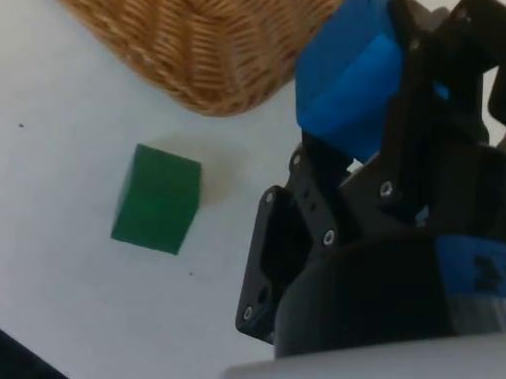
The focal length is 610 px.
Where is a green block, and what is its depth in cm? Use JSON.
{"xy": [160, 194], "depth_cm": 40.8}
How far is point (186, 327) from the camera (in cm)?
55.6
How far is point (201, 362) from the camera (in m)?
0.586
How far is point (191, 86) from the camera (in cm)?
35.0
